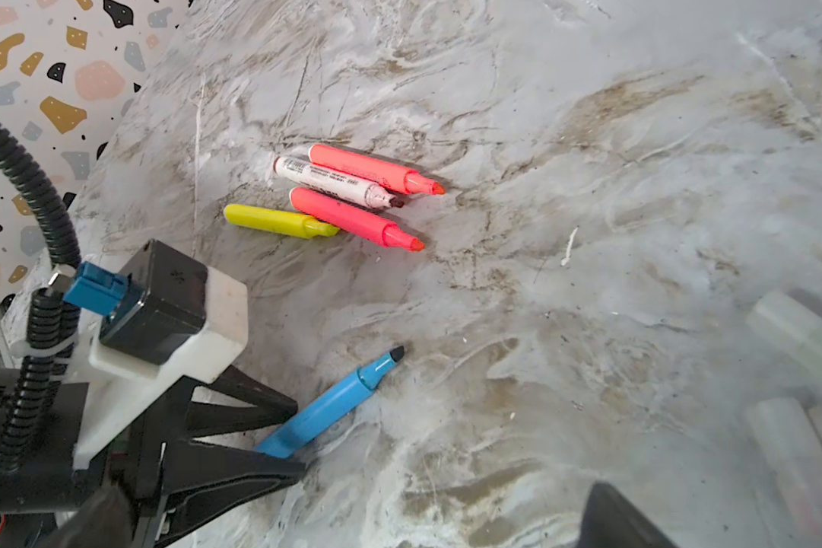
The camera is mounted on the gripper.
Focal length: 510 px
Input: So in this frame, is the yellow pen @ 272,221 off to the left or the right of the gripper?
Output: Left
Input: which way does the white pen @ 331,180 move in the image to get to the blue pen @ 331,400, up or down?
Output: Down
Input: to line up with the white pen @ 331,180, should the gripper go left or right?
Output: Left
Input: In the wrist camera's frame, what's the left/right, up/down and forward/back translation from the yellow pen @ 272,221 to the blue pen @ 331,400?
Output: 4.7 cm right, 8.8 cm down, 9.8 cm back
